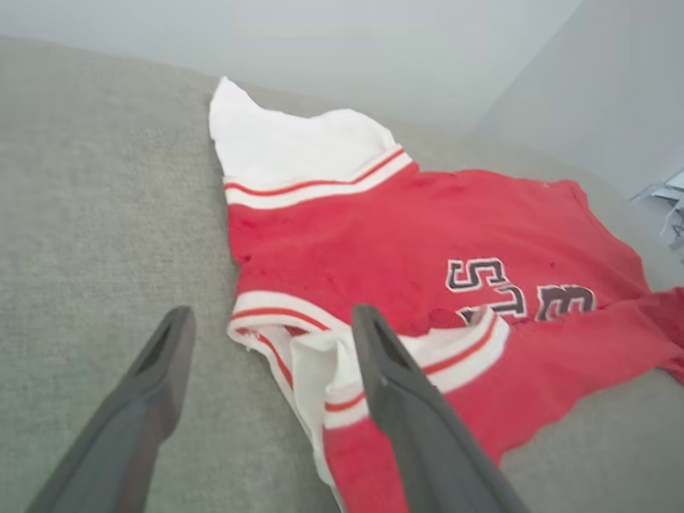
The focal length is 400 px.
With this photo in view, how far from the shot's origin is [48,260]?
161 mm

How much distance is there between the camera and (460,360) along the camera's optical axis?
0.622 feet

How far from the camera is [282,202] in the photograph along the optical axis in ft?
0.776

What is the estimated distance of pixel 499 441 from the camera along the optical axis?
219 millimetres

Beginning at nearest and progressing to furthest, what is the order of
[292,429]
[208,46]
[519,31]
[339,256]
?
[292,429] → [339,256] → [208,46] → [519,31]

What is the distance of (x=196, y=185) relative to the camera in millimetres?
229

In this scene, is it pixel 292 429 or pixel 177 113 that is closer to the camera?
pixel 292 429

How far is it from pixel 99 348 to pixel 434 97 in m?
0.688

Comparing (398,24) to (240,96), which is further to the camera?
(398,24)

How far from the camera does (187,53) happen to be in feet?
1.561

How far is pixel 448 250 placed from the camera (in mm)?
296

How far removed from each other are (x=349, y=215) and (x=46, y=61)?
230 mm

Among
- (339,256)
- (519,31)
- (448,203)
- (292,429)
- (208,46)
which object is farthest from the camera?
(519,31)

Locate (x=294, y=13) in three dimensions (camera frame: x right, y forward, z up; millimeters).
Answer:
(-58, 491, 309)

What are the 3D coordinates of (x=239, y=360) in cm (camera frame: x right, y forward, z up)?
(-4.7, 18.1, -4.8)

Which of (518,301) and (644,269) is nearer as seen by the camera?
(518,301)

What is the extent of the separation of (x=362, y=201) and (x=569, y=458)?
204 millimetres

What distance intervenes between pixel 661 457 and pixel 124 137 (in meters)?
0.432

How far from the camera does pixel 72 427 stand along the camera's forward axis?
0.134m

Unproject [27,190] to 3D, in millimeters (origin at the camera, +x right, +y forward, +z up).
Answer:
(-155, 175, 33)

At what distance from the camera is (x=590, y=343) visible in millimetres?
308

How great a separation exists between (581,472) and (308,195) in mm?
239

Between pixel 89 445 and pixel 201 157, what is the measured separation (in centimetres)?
21.5
